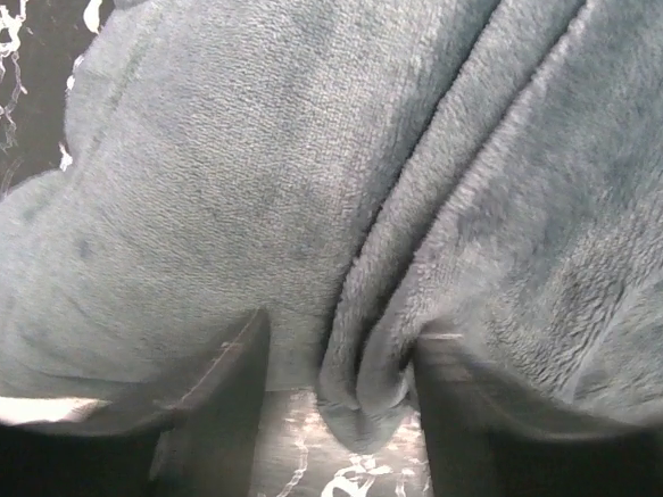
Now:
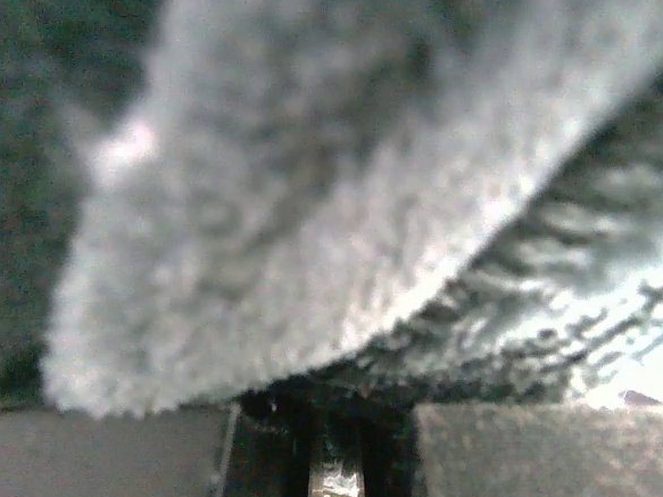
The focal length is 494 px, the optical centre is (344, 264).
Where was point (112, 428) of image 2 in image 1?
on the gripper
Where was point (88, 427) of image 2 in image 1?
on the gripper
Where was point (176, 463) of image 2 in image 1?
on the gripper
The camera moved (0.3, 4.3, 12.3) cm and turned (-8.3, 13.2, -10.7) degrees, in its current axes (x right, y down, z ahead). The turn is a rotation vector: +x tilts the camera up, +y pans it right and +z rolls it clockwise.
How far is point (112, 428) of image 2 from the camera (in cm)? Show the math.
Match in image 1: it moves with the camera, so can't triangulate
Depth ≈ 3.5 cm
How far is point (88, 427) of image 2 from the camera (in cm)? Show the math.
Match in image 1: it moves with the camera, so can't triangulate
Depth ≈ 3.4 cm
